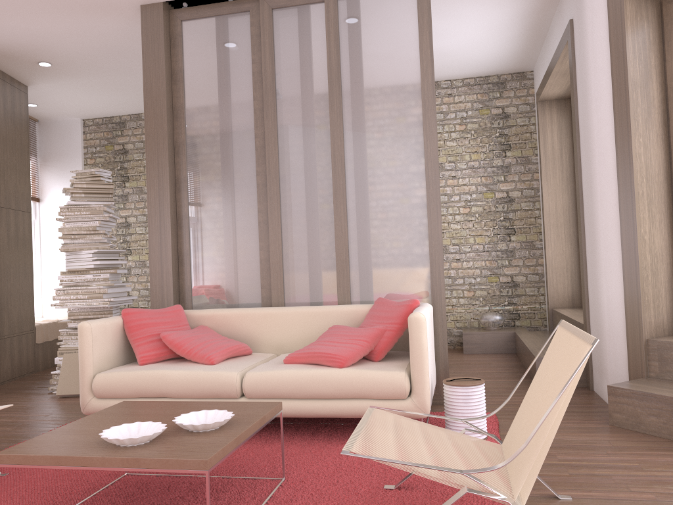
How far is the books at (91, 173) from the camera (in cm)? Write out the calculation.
Edge pixels: (72, 172), (111, 173)
Real size ≈ 38.4 cm
Apparent size = sqrt((111 - 72)^2 + (173 - 172)^2) = 39 px
Focal length ≈ 580 px
Distance from the camera = focal length * real size / apparent size = 580 * 38.4 / 39 = 571.1 cm
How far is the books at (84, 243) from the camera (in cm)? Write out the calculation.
Edge pixels: (64, 244), (110, 243)
Real size ≈ 43.9 cm
Apparent size = sqrt((110 - 64)^2 + (244 - 243)^2) = 46 px
Distance from the camera = focal length * real size / apparent size = 580 * 43.9 / 46 = 553.5 cm
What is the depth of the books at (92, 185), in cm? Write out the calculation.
Edge pixels: (70, 185), (113, 185)
Real size ≈ 41.4 cm
Apparent size = 113 - 70 = 43 px
Distance from the camera = focal length * real size / apparent size = 580 * 41.4 / 43 = 558.4 cm
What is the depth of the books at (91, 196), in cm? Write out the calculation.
Edge pixels: (70, 196), (113, 197)
Real size ≈ 41.8 cm
Apparent size = sqrt((113 - 70)^2 + (197 - 196)^2) = 43 px
Distance from the camera = focal length * real size / apparent size = 580 * 41.8 / 43 = 563.8 cm
